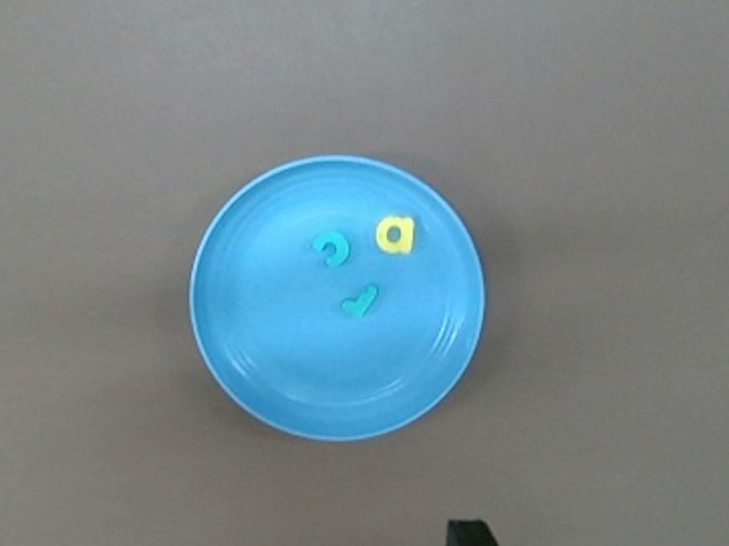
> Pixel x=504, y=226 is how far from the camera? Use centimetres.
I'd estimate 54.6 cm.
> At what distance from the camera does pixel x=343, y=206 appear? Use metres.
Somewhere near 0.534 m.
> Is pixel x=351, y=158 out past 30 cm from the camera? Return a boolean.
True
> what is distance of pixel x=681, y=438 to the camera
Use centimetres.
Depth: 58.4 cm.
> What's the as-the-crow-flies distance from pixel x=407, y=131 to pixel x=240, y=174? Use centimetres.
My estimate is 11.7 cm.
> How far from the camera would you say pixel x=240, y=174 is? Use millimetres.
529 mm from the camera.
